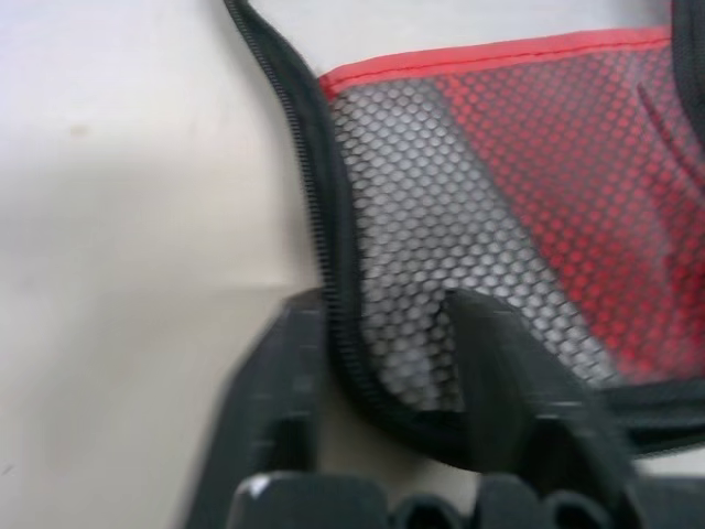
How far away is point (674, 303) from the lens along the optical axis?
0.10 meters

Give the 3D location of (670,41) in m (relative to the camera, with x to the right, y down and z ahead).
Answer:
(0.101, -0.072, 0.138)

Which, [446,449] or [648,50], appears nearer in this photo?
[446,449]

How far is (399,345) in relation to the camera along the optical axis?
0.312 ft

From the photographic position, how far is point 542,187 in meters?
0.11

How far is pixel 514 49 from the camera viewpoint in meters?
0.14

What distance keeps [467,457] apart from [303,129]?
87 millimetres

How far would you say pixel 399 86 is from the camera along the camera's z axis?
0.404ft

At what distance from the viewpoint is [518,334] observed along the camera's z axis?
2.86 inches

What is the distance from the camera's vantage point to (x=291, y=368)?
6.7 cm

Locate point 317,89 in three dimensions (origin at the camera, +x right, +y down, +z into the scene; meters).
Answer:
(-0.010, -0.048, 0.119)

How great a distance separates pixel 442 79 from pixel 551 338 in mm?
79

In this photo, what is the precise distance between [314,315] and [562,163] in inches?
3.25

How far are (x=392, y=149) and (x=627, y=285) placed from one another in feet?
0.22

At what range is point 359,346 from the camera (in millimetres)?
91

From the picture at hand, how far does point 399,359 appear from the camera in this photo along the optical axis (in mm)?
93

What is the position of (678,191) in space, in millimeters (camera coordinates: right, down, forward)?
(85, -20, 114)

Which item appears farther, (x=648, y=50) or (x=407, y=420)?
(x=648, y=50)

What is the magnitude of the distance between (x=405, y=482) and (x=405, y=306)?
0.118 ft

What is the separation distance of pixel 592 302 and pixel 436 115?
2.48 inches
